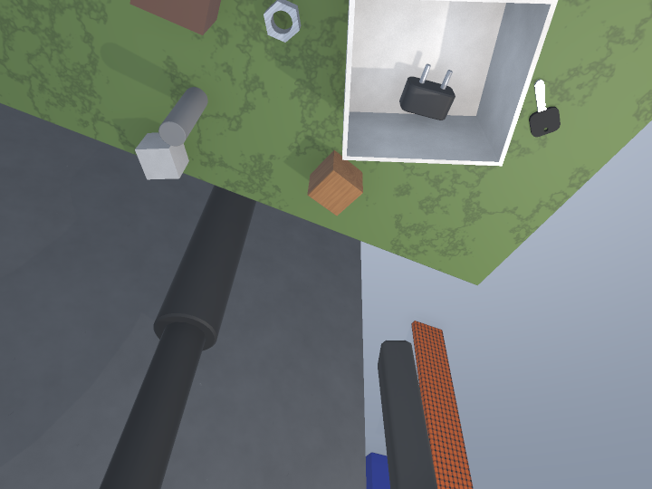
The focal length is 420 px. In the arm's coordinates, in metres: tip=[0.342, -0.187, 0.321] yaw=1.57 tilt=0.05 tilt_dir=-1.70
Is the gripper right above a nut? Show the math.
Nut: at (274, 28)
Spot straight below the gripper: (295, 27)
Offset right in the picture ≈ -0.017 m
Offset up in the picture ≈ -0.002 m
Picture right, in the arm's axes = (cos(yaw), sin(yaw)) = (cos(1.57), sin(1.57)) = (0.001, 1.000)
Picture up, in the arm's axes = (-sin(yaw), cos(yaw)) = (-1.000, 0.001)
Move = offset right × picture right + offset up × picture up = -0.017 × (0.001, 1.000) + (-0.002) × (-1.000, 0.001) = (0.002, -0.017) m
Goal = tip + move = (0.342, -0.187) + (0.002, -0.017) = (0.344, -0.204) m
Length of the move = √(0.002² + (-0.017)²) = 0.017 m
Lined up (within 0.02 m)? 0.017 < 0.02, so yes
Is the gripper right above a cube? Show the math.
Cube: at (161, 158)
Spot straight below the gripper: (295, 27)
Offset right in the picture ≈ -0.128 m
Offset up in the picture ≈ -0.110 m
Picture right, in the arm's axes = (cos(yaw), sin(yaw)) = (cos(1.57), sin(1.57)) = (0.001, 1.000)
Picture up, in the arm's axes = (-sin(yaw), cos(yaw)) = (-1.000, 0.001)
Move = offset right × picture right + offset up × picture up = -0.128 × (0.001, 1.000) + (-0.110) × (-1.000, 0.001) = (0.110, -0.128) m
Goal = tip + move = (0.342, -0.187) + (0.110, -0.128) = (0.452, -0.315) m
Length of the move = √(0.110² + (-0.128)²) = 0.169 m
Lined up (within 0.02 m)? 0.169 ≥ 0.02, so no
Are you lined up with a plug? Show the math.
Plug: at (427, 96)
Spot straight below the gripper: (295, 27)
Offset right in the picture ≈ 0.109 m
Offset up in the picture ≈ -0.046 m
Picture right, in the arm's axes = (cos(yaw), sin(yaw)) = (cos(1.57), sin(1.57)) = (0.001, 1.000)
Picture up, in the arm's axes = (-sin(yaw), cos(yaw)) = (-1.000, 0.001)
Move = offset right × picture right + offset up × picture up = 0.109 × (0.001, 1.000) + (-0.046) × (-1.000, 0.001) = (0.046, 0.109) m
Goal = tip + move = (0.342, -0.187) + (0.046, 0.109) = (0.388, -0.078) m
Length of the move = √(0.046² + 0.109²) = 0.118 m
Lined up (within 0.02 m)? 0.118 ≥ 0.02, so no
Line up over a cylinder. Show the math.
Cylinder: at (183, 117)
Spot straight below the gripper: (295, 27)
Offset right in the picture ≈ -0.089 m
Offset up in the picture ≈ -0.057 m
Picture right, in the arm's axes = (cos(yaw), sin(yaw)) = (cos(1.57), sin(1.57)) = (0.001, 1.000)
Picture up, in the arm's axes = (-sin(yaw), cos(yaw)) = (-1.000, 0.001)
Move = offset right × picture right + offset up × picture up = -0.089 × (0.001, 1.000) + (-0.057) × (-1.000, 0.001) = (0.057, -0.089) m
Goal = tip + move = (0.342, -0.187) + (0.057, -0.089) = (0.399, -0.276) m
Length of the move = √(0.057² + (-0.089)²) = 0.106 m
Lined up already (within 0.02 m)? 0.106 ≥ 0.02, so no
